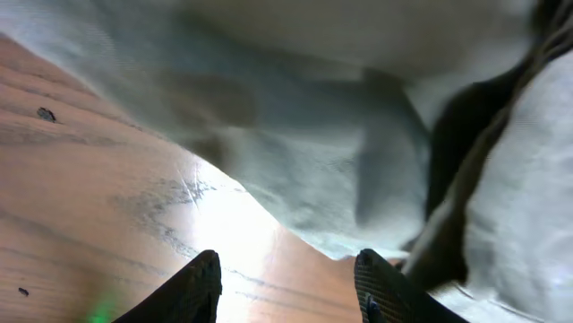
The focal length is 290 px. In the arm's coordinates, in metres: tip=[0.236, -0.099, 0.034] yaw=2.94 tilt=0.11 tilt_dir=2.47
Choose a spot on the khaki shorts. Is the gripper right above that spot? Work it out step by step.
Khaki shorts: at (313, 152)
Going straight down, the gripper lands at: (277, 186)
Offset right in the image ≈ 0.016 m
Offset up in the image ≈ 0.018 m
Image right, in the arm's axes = (cos(yaw), sin(yaw)) = (cos(2.94), sin(2.94)) = (-0.980, 0.200)
Image up, in the arm's axes = (-sin(yaw), cos(yaw)) = (-0.200, -0.980)
Move = offset right · image right + offset up · image up = 0.016 · (-0.980, 0.200) + 0.018 · (-0.200, -0.980) = (-0.019, -0.014) m
Target = tip + move = (0.236, -0.099) + (-0.019, -0.014) = (0.217, -0.113) m
Length of the move = √((-0.019)² + (-0.014)²) = 0.024 m
Lined up (within 0.02 m)? 0.024 ≥ 0.02, so no
